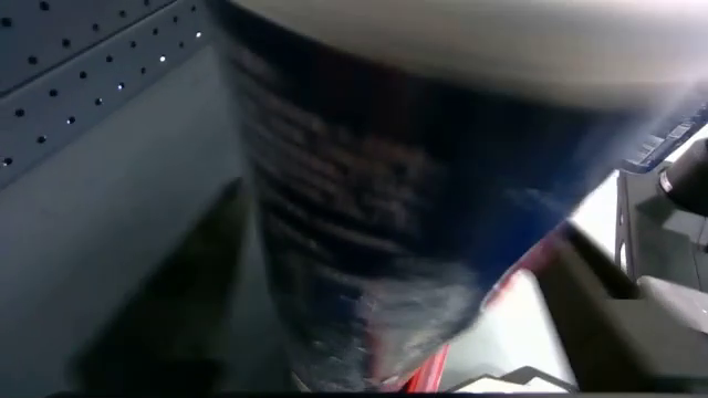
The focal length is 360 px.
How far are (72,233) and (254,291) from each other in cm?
13.1

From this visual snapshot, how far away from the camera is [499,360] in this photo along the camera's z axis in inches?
45.42

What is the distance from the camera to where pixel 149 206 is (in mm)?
255

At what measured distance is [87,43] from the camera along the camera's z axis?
10.59 inches

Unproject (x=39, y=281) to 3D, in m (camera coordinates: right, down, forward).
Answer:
(-0.190, 0.046, 0.217)

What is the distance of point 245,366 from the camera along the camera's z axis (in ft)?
0.65

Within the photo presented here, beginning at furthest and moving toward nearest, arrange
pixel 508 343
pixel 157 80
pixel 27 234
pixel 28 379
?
pixel 508 343 > pixel 157 80 > pixel 27 234 > pixel 28 379

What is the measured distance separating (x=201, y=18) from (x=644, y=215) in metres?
0.57

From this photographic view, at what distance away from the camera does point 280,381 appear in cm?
19.6

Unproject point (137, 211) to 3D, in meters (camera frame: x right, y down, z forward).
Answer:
(-0.150, 0.004, 0.251)

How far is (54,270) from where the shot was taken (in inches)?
8.73

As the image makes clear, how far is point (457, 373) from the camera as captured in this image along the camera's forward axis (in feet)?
3.63

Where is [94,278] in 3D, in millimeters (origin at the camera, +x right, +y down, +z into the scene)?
(-159, 44, 220)

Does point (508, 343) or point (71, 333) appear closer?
point (71, 333)

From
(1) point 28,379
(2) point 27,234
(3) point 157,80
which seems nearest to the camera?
(1) point 28,379

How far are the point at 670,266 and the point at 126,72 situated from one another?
1.965 ft

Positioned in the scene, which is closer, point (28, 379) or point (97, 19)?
point (28, 379)

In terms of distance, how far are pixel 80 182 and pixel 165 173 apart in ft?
0.19

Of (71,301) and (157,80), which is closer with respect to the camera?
(71,301)

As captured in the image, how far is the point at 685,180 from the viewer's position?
0.43 meters

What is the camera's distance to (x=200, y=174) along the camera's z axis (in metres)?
0.28

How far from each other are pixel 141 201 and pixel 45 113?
0.10 meters

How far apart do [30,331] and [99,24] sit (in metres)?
0.22
